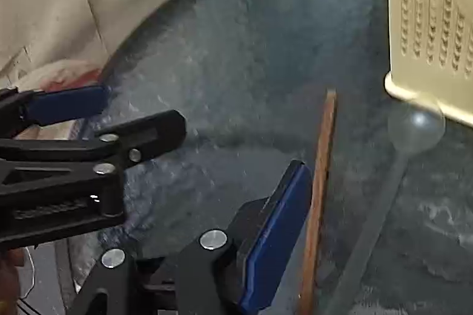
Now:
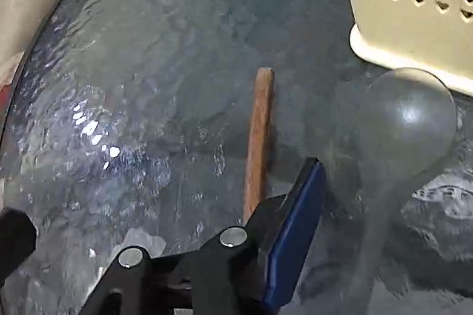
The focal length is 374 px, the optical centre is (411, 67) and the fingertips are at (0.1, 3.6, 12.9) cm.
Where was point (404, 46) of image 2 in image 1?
[419, 87]
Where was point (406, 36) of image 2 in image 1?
[420, 80]
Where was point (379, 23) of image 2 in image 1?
[406, 71]
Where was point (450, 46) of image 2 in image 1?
[445, 86]
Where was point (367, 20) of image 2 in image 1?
[398, 69]
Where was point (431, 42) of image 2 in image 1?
[435, 84]
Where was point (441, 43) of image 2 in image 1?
[440, 84]
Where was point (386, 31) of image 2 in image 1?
[409, 77]
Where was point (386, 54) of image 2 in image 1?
[406, 92]
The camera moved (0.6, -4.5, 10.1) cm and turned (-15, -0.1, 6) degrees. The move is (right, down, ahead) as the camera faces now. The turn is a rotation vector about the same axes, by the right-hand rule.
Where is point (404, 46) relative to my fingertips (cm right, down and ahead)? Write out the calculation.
In image 1: (419, 87)
Lens distortion: small
With the camera's turn undone = (419, 87) rotated by (15, 0.1, -6) degrees = (417, -13)
Parallax in y = -13 - 46 = -59 px
Pixels from centre = -13 - 67 = -80 px
Depth = (focal length × move down - pixels from centre × move ahead) / parallax = (374 × (-4.5) - (-80) × 10.1) / (-59) = (-1683 - (-808)) / (-59) = -875 / (-59) = 14.8 cm
Right of the camera = (x - centre x) × depth / focal length = (404 - 411) × 14.8 / 374 = -0.3 cm
Down from the camera = (y - centre y) × depth / focal length = (46 - 67) × 14.8 / 374 = -0.8 cm
From the fingertips = (right, down, depth) - fingertips = (-0.3, -0.8, 14.8) - (0.1, 3.6, 12.9) = (-0.4, -4.4, 1.9) cm
If I closed now, would that point be between the fingertips? no
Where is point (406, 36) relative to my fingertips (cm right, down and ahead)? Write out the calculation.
In image 1: (420, 80)
Lens distortion: small
With the camera's turn undone = (420, 80) rotated by (15, 0.1, -6) degrees = (417, -20)
Parallax in y = -20 - 36 = -56 px
Pixels from centre = -20 - 67 = -87 px
Depth = (focal length × move down - pixels from centre × move ahead) / parallax = (374 × (-4.5) - (-87) × 10.1) / (-56) = (-1683 - (-878.7)) / (-56) = -804.3 / (-56) = 14.4 cm
Right of the camera = (x - centre x) × depth / focal length = (406 - 411) × 14.4 / 374 = -0.2 cm
Down from the camera = (y - centre y) × depth / focal length = (36 - 67) × 14.4 / 374 = -1.2 cm
From the fingertips = (right, down, depth) - fingertips = (-0.2, -1.2, 14.4) - (0.1, 3.6, 12.9) = (-0.3, -4.8, 1.5) cm
If I closed now, would that point be between the fingertips? no
